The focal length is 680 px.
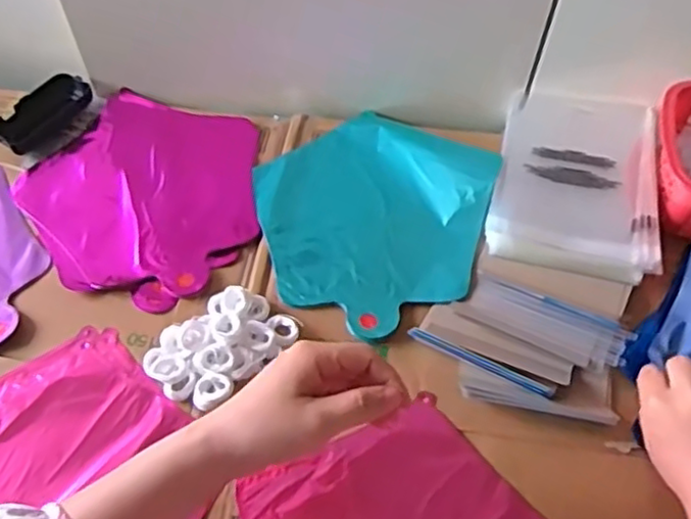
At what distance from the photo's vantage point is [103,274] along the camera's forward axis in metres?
0.61

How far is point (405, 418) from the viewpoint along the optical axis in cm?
53.8

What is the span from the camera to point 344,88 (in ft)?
2.48

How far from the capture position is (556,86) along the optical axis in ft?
2.36

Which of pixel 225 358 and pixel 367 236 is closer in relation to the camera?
pixel 225 358

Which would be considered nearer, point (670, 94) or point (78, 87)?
point (670, 94)

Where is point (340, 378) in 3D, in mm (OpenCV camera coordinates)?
(-4, 69, 392)

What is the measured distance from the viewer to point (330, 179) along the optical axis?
27.01 inches

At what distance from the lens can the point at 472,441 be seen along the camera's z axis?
1.734 ft

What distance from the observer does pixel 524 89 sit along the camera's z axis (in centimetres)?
71.9

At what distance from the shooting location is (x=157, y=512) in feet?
1.21

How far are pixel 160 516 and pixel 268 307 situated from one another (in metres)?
0.24

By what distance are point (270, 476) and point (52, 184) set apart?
0.39 meters

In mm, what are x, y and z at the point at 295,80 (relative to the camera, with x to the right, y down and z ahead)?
(-57, -194, 765)

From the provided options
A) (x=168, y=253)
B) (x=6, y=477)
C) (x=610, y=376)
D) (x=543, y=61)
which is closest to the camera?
(x=6, y=477)

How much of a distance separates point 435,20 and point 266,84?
196mm

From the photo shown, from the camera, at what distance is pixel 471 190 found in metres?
0.66

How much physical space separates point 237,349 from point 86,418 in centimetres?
13.4

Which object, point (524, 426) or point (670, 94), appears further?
point (670, 94)

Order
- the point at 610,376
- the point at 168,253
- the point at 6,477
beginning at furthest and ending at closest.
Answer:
1. the point at 168,253
2. the point at 610,376
3. the point at 6,477

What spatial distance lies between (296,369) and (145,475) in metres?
0.10

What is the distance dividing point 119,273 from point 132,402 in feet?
0.43

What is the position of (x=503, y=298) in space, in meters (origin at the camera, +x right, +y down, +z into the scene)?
(0.132, 0.035, 0.593)
